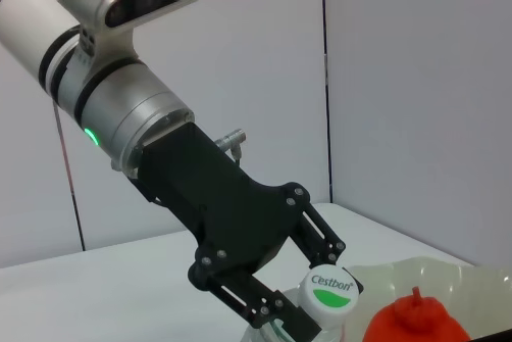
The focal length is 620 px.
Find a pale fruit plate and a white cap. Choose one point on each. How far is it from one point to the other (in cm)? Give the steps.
Pale fruit plate: pixel (489, 300), depth: about 56.9 cm
White cap: pixel (327, 296), depth: about 37.0 cm
Gap across the image: about 17.6 cm
Depth gap = 56.9 - 37.0 = 19.9 cm
Straight-line distance = sqrt(gap across the image^2 + depth gap^2) = sqrt(17.6^2 + 19.9^2) = 26.6 cm
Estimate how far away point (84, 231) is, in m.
0.885
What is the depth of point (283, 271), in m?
0.750
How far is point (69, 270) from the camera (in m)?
0.813
